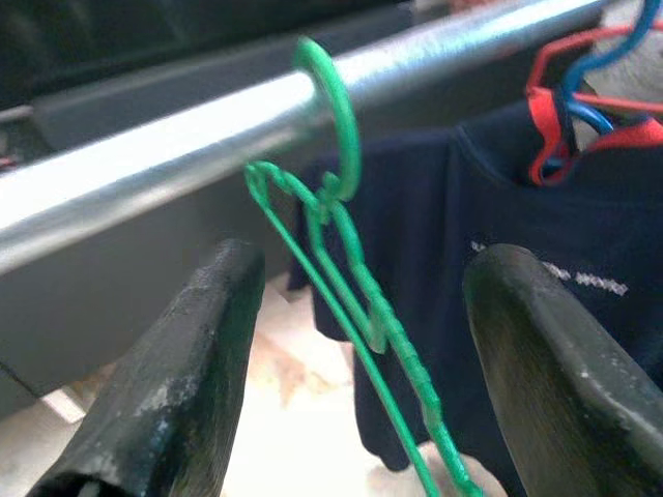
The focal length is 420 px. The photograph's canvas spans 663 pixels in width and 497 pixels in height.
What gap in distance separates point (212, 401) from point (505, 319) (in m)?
0.055

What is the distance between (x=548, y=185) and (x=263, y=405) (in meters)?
0.809

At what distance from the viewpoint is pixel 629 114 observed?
0.233 metres

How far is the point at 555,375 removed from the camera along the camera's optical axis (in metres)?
0.064

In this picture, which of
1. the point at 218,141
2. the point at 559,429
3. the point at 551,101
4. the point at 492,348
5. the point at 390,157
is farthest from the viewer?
the point at 390,157

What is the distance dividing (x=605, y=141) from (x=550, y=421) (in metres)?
0.234

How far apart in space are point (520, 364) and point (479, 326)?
0.067 feet

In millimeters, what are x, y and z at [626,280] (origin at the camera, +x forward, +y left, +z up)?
(300, -212, -21)

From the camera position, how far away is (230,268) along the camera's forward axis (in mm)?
85

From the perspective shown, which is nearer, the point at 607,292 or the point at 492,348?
the point at 492,348

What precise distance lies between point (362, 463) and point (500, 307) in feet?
2.755

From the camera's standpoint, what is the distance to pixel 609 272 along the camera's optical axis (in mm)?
302

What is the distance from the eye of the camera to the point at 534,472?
7.3 centimetres

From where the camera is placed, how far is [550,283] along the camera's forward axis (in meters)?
0.078

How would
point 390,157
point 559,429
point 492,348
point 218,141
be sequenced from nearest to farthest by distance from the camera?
point 559,429 < point 492,348 < point 218,141 < point 390,157

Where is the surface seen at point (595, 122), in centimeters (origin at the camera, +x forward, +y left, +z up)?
(24.2, -15.3, 7.5)

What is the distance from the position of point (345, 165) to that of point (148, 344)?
0.268 ft

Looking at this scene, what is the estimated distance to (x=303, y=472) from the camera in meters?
0.815

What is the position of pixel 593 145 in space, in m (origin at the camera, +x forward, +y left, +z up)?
(0.245, -0.154, 0.063)

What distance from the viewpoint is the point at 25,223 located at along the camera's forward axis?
0.341 ft

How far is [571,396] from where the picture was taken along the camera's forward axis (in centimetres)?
6.1

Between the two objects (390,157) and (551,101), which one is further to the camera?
(390,157)
